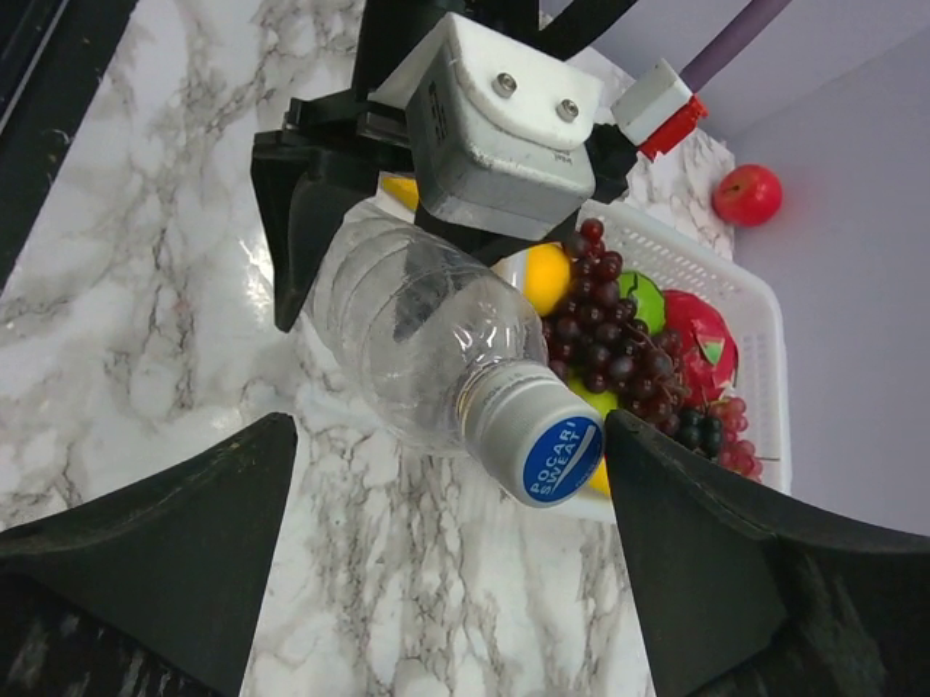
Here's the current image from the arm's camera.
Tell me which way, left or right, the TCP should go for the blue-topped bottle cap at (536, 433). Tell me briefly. From the hand's current position, the blue-topped bottle cap at (536, 433) is to the right.
